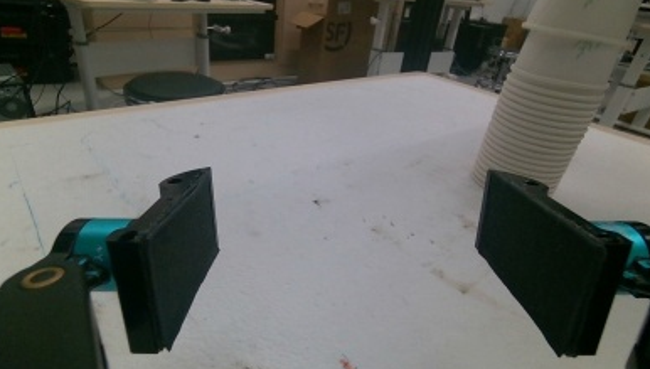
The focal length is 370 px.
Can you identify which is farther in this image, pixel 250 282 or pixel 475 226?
pixel 475 226

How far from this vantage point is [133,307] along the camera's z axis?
0.066 meters

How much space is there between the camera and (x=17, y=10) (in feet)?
6.415

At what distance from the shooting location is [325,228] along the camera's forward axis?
25.5cm

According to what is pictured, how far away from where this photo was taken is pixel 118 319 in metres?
0.171

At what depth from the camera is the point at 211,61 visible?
8.429ft

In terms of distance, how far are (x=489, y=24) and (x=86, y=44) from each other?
141.26 inches

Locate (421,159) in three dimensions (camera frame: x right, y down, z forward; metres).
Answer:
(0.098, -0.026, 0.376)

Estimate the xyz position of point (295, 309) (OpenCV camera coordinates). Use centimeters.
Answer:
(-1.6, 6.5, 19.1)

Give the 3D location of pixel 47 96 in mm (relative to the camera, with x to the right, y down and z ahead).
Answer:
(-1477, -467, 1894)

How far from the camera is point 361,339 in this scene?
0.589 ft

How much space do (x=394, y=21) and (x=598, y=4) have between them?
2310 mm

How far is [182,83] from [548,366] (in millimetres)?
1242

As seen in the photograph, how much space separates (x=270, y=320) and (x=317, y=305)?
1.05 inches

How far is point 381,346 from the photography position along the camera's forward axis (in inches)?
7.01

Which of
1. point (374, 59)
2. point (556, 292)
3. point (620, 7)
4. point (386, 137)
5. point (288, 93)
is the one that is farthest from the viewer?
point (374, 59)

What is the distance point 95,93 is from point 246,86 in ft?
3.904

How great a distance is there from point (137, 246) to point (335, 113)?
1.364ft

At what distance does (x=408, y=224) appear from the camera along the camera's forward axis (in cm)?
27.1

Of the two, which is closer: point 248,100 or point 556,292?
point 556,292

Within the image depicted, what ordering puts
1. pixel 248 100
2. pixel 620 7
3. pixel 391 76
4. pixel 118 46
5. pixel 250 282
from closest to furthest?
pixel 250 282, pixel 620 7, pixel 248 100, pixel 391 76, pixel 118 46

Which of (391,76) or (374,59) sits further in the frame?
(374,59)

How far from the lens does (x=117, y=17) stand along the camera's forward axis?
5.872ft
